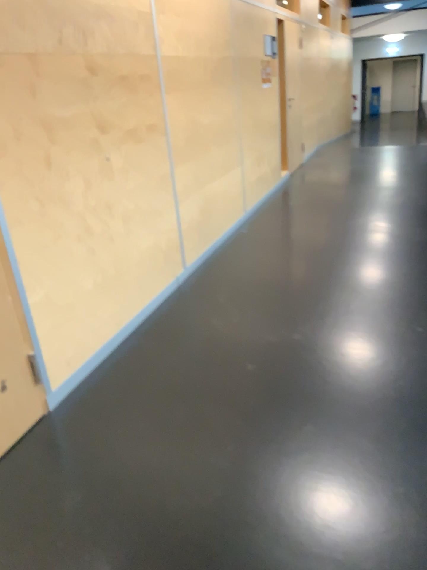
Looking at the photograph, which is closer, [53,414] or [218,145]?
[53,414]

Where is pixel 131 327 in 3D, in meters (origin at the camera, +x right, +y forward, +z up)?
(-0.50, 2.94, -0.30)

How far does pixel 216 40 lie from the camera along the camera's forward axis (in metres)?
3.92

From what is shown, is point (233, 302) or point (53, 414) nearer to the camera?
point (53, 414)

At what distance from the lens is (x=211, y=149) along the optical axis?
13.0 ft

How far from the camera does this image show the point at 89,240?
8.13ft

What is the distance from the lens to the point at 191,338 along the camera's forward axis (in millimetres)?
2855

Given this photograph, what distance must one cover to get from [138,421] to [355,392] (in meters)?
1.01

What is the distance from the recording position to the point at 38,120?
6.78ft

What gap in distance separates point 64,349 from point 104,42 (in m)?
1.60

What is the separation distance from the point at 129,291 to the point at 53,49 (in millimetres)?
1351

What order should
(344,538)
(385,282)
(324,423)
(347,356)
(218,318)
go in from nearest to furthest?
(344,538) < (324,423) < (347,356) < (218,318) < (385,282)

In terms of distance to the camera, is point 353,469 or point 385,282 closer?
point 353,469

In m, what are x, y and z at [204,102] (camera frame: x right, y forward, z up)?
(-0.06, 3.78, 1.39)

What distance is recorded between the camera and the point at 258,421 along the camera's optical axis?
209 cm

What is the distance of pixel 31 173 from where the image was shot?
80.9 inches

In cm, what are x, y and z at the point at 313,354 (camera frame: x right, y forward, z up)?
(54, 255, -40)

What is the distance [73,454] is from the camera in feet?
6.58

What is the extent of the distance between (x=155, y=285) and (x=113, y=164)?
889mm

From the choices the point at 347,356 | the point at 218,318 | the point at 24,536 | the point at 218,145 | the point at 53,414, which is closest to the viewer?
the point at 24,536

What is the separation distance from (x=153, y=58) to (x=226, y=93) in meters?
1.35

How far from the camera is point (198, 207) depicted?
3803mm

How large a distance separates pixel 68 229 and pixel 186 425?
108 cm
